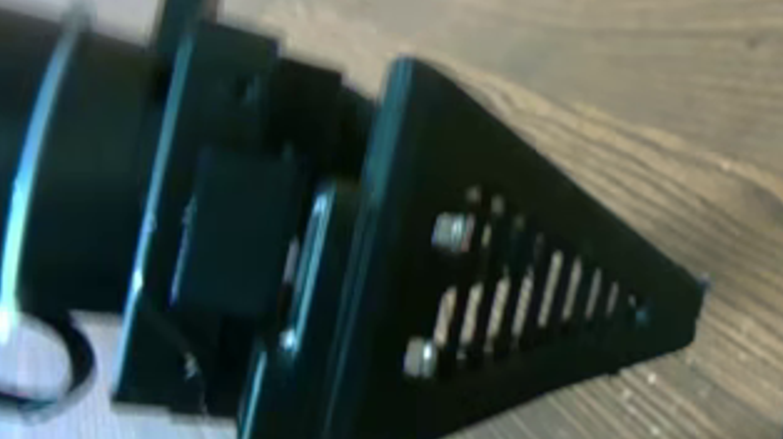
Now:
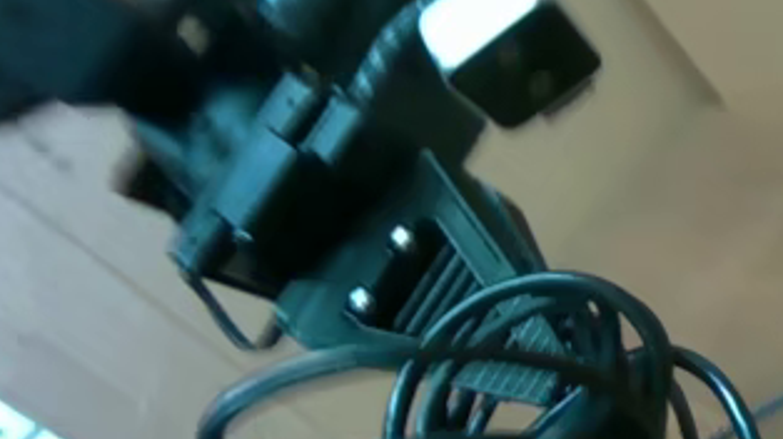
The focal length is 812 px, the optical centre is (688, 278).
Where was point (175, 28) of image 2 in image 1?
moved
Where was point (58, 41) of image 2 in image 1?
moved
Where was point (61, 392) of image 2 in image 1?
out of view
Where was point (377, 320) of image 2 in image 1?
moved
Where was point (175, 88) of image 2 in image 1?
moved
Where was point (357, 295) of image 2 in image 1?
moved
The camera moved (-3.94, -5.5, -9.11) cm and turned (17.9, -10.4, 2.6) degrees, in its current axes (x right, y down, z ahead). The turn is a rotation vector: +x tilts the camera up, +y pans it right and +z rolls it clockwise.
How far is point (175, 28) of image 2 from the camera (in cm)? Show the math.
Match in image 1: it moved, so can't triangulate
Estimated depth: about 26.4 cm
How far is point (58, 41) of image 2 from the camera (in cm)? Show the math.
Match in image 1: it moved, so can't triangulate
Estimated depth: about 24.1 cm
